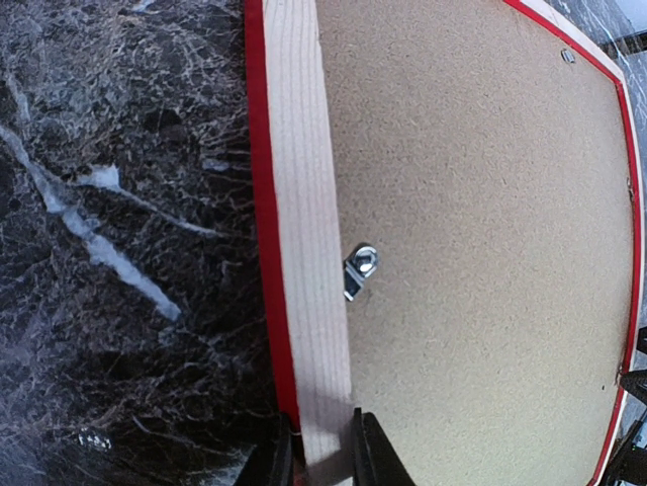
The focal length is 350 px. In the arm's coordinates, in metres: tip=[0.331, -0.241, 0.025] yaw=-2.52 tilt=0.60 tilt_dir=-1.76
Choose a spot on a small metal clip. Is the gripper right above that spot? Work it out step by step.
Small metal clip: pixel (362, 262)
Where the gripper would land: (323, 428)
Offset right in the picture ~ 0.015 m
Offset up in the picture ~ 0.048 m
Picture right, in the arm's axes = (cos(yaw), sin(yaw)) = (cos(-2.52), sin(-2.52)) = (-0.813, -0.582)
Picture up, in the arm's axes = (-sin(yaw), cos(yaw)) = (0.582, -0.813)
Move = offset right * picture right + offset up * picture up = 0.015 * (-0.813, -0.582) + 0.048 * (0.582, -0.813) = (0.016, -0.048) m
Goal = tip + move = (0.331, -0.241) + (0.016, -0.048) = (0.347, -0.289) m
Length of the move = sqrt(0.016**2 + (-0.048)**2) = 0.051 m
Lined up (within 0.02 m)? 0.051 >= 0.02, so no
